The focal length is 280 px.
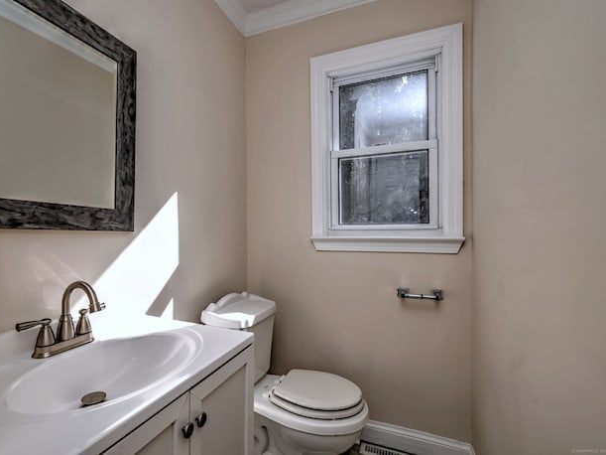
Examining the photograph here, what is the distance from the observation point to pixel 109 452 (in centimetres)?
45

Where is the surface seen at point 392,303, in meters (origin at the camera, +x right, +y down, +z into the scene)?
(0.47, 0.40, 1.46)

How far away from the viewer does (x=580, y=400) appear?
19.6 inches

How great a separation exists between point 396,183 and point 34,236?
1482 mm

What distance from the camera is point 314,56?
1605mm

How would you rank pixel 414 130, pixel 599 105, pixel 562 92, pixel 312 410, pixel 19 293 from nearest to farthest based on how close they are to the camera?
pixel 599 105
pixel 562 92
pixel 19 293
pixel 312 410
pixel 414 130

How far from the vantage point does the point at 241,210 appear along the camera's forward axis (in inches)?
67.1

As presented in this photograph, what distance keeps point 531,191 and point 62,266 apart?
1.32m

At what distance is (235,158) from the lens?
165 cm

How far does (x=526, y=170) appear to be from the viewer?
748 mm

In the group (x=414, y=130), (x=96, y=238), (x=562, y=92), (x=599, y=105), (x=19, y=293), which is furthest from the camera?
(x=414, y=130)

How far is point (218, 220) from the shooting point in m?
1.51

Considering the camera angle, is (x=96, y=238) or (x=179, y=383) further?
(x=96, y=238)

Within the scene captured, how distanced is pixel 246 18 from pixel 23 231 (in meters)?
1.68

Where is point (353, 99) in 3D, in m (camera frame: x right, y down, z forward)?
(0.30, -0.75, 1.62)

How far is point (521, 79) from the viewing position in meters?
0.78

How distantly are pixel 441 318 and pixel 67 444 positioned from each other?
4.68ft

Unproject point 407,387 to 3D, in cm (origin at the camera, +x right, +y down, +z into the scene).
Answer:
(55, 84, 144)

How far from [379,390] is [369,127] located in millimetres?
1463

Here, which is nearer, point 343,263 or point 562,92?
point 562,92

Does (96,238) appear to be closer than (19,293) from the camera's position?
No

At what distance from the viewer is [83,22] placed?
0.86m

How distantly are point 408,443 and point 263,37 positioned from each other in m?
2.46
